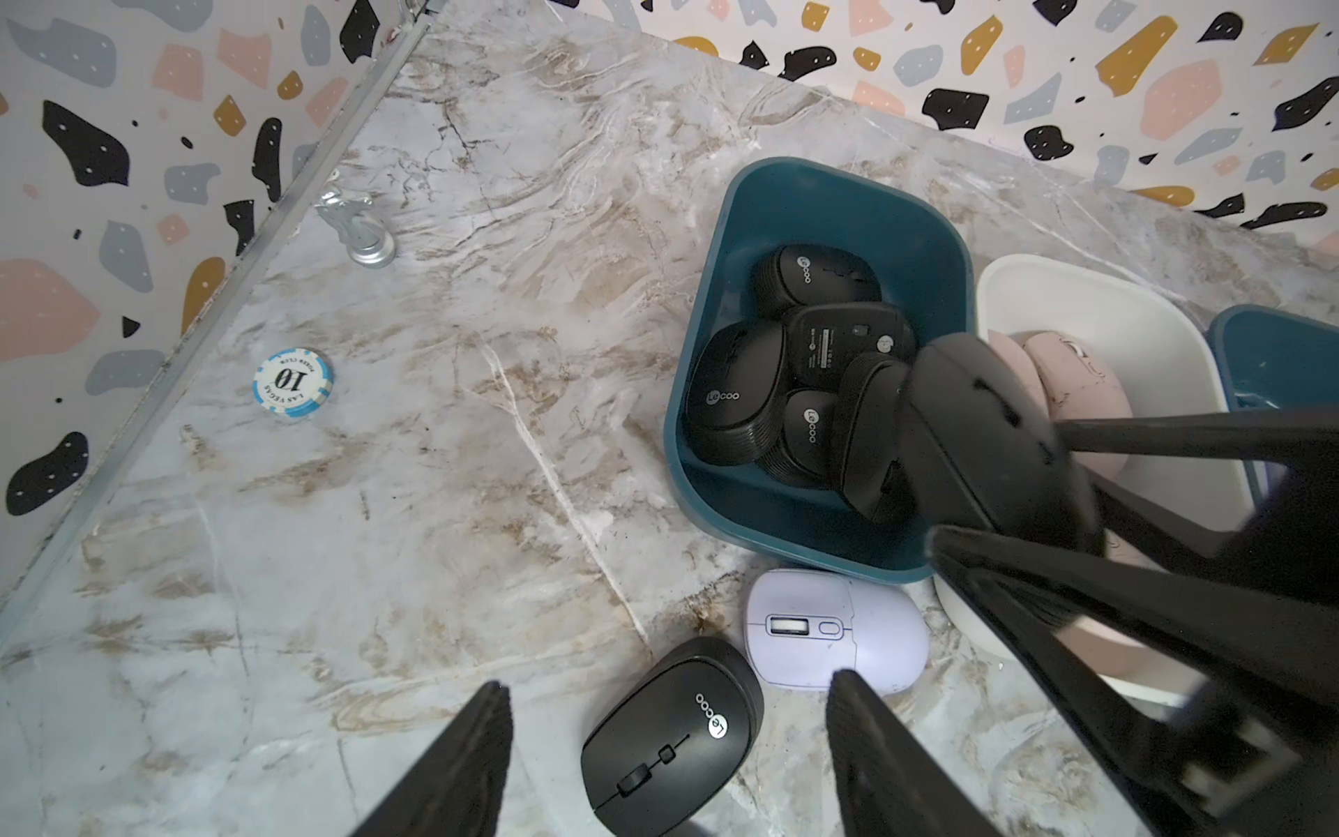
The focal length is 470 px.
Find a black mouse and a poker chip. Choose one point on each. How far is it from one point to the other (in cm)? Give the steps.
Black mouse: pixel (667, 748), depth ≈ 22.2 cm
Poker chip: pixel (295, 379), depth ≈ 28.1 cm
Difference in the image plane ≈ 27.9 cm
Depth difference = 28.1 − 22.2 = 5.9 cm
Straight-line distance = √(difference in the image plane² + depth difference²) = √(27.9² + 5.9²) = 28.5 cm
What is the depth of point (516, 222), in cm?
34.7
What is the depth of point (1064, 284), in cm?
32.0
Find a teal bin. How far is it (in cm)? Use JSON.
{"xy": [792, 201], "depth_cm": 32.7}
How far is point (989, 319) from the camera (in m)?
0.351
